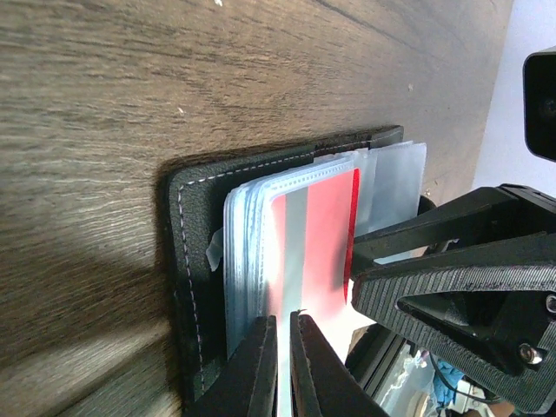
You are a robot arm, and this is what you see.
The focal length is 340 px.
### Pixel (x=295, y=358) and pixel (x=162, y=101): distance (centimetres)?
about 6 centimetres

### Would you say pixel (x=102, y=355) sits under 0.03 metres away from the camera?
no

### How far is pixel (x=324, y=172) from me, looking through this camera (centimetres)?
about 10 centimetres

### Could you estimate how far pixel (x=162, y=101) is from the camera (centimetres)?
about 7 centimetres

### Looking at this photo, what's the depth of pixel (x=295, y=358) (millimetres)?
about 70 millimetres

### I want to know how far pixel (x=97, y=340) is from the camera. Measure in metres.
about 0.07 metres

